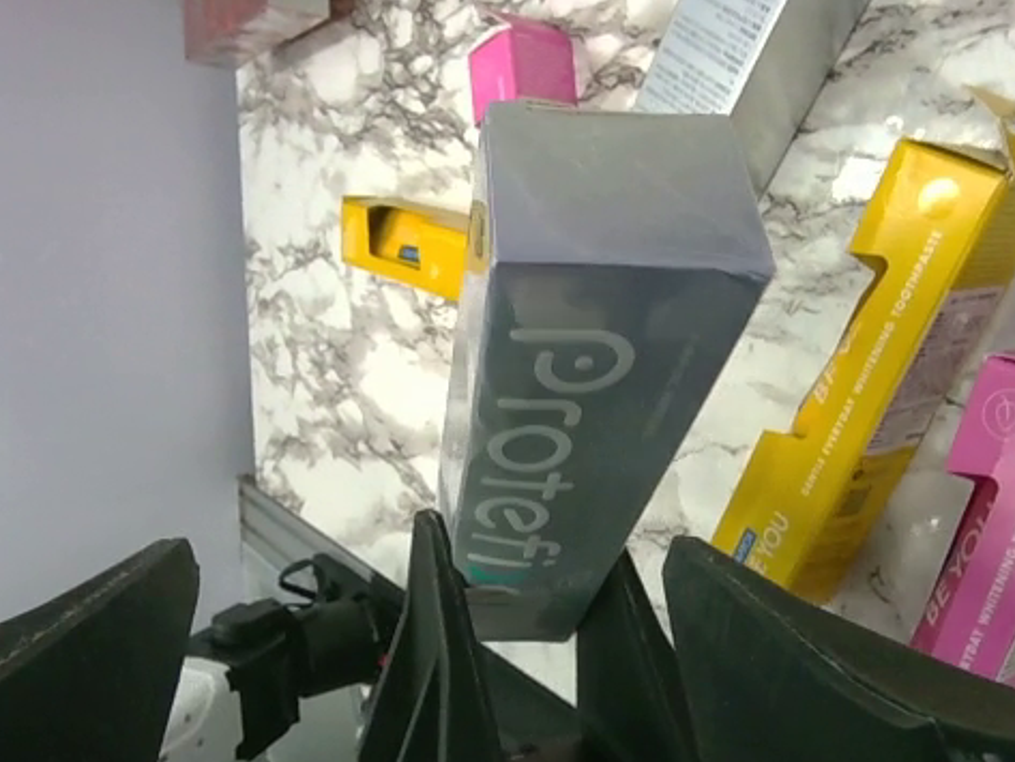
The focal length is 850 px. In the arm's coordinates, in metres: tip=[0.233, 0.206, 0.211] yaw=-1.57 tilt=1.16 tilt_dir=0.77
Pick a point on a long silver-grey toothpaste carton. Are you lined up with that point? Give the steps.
Long silver-grey toothpaste carton: at (619, 265)
Where the gripper would land if it went straight down: (990, 452)
Error right in the picture ≈ 0.040 m, after correcting for the viewing angle (in raw pixels, the point is left of the landing spot)
Error up in the picture ≈ 0.049 m
Picture right, in the arm's axes = (cos(yaw), sin(yaw)) = (cos(-1.57), sin(-1.57)) = (0.001, -1.000)
Picture up, in the arm's axes = (-sin(yaw), cos(yaw)) = (1.000, 0.001)
Move = error right × picture right + error up × picture up = 0.040 × (0.001, -1.000) + 0.049 × (1.000, 0.001) = (0.049, -0.040) m
Target = tip + move = (0.233, 0.206) + (0.049, -0.040) = (0.282, 0.166) m
Distance to move = √(0.049² + (-0.040)²) = 0.063 m
Lined up (within 0.02 m)? 0.063 ≥ 0.02, so no
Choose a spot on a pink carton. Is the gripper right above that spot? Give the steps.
Pink carton: at (524, 61)
Where the gripper would land if it went straight down: (990, 452)
Error right in the picture ≈ -0.184 m
Error up in the picture ≈ 0.152 m
Picture right, in the arm's axes = (cos(yaw), sin(yaw)) = (cos(-1.57), sin(-1.57)) = (0.001, -1.000)
Picture up, in the arm's axes = (-sin(yaw), cos(yaw)) = (1.000, 0.001)
Move = error right × picture right + error up × picture up = -0.184 × (0.001, -1.000) + 0.152 × (1.000, 0.001) = (0.152, 0.184) m
Target = tip + move = (0.233, 0.206) + (0.152, 0.184) = (0.385, 0.390) m
Distance to move = √(0.152² + 0.184²) = 0.239 m
Lined up (within 0.02 m)? 0.239 ≥ 0.02, so no
